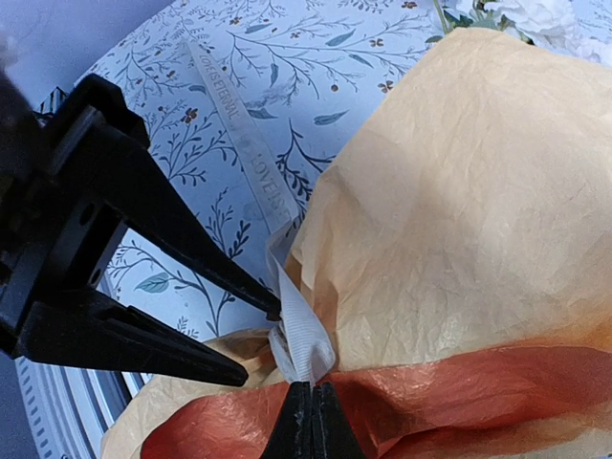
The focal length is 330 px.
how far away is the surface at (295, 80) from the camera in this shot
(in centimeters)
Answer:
It's 25.9 centimeters away.
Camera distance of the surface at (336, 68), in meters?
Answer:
The surface at (336, 68) sits about 0.253 meters away.
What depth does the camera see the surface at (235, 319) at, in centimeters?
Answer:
Roughly 18.7 centimeters from the viewpoint.
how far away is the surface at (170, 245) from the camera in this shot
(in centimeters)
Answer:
I'd estimate 9.2 centimeters.
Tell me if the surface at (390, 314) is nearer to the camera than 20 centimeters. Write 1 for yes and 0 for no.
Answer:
1
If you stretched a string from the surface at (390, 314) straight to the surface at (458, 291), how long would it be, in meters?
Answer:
I'd say 0.022 meters.
